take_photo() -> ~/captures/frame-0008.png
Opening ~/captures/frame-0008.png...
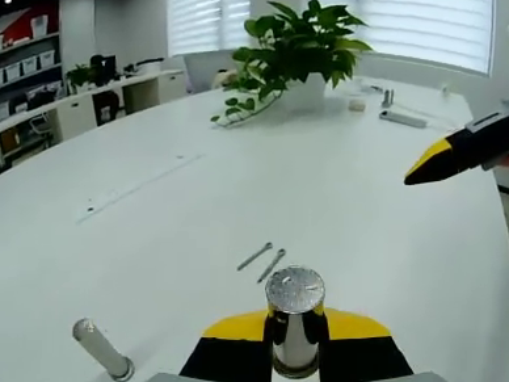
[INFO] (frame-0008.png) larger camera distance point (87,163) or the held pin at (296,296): point (87,163)
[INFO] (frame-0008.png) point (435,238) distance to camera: 0.29 m
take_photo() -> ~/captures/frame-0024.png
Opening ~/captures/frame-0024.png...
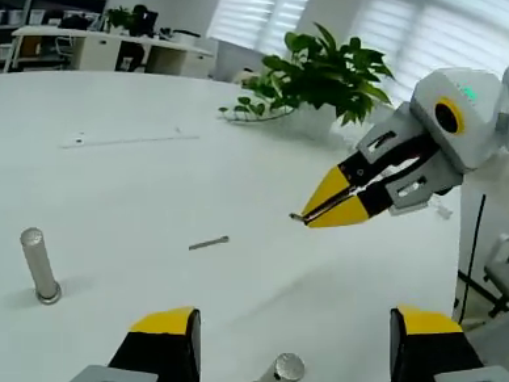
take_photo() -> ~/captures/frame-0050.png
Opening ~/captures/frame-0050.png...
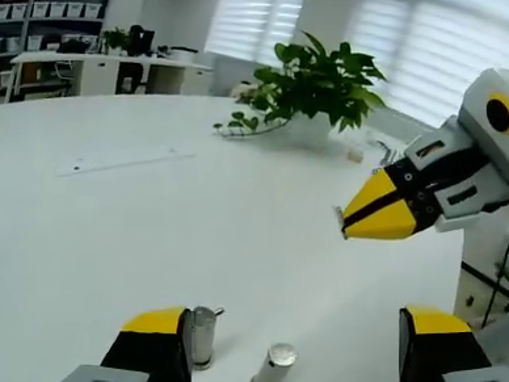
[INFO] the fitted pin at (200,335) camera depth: 0.18 m
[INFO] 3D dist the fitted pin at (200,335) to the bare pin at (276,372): 0.06 m
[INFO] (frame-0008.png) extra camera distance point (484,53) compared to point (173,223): 1.02 m
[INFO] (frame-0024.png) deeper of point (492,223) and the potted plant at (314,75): point (492,223)
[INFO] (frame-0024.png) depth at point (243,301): 0.25 m
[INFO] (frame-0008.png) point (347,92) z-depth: 1.15 m
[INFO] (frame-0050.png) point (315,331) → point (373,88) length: 2.41 m
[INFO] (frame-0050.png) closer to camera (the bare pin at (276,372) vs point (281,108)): the bare pin at (276,372)
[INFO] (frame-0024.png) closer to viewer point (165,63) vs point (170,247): point (170,247)
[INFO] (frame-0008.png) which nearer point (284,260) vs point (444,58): point (284,260)
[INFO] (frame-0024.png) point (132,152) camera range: 0.43 m
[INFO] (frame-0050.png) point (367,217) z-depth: 0.18 m
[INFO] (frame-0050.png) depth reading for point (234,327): 0.25 m
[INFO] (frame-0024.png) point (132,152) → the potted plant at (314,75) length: 0.55 m
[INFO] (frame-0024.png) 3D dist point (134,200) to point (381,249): 0.38 m
